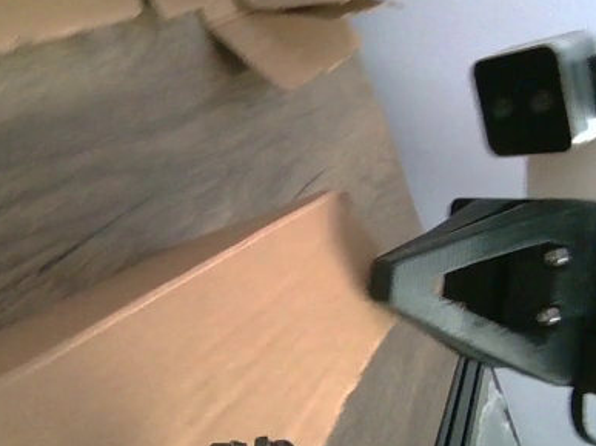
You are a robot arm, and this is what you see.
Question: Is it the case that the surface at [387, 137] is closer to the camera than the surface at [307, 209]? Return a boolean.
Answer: False

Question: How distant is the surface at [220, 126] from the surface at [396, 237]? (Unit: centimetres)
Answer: 24.8 cm.

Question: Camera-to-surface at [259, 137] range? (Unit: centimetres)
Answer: 37.0 cm.

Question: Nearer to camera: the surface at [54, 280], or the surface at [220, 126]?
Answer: The surface at [54, 280].

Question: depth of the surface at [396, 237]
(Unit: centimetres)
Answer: 53.8 cm.

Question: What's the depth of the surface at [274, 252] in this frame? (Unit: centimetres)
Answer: 16.6 cm.

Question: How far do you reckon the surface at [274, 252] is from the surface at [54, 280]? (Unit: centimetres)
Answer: 9.6 cm.

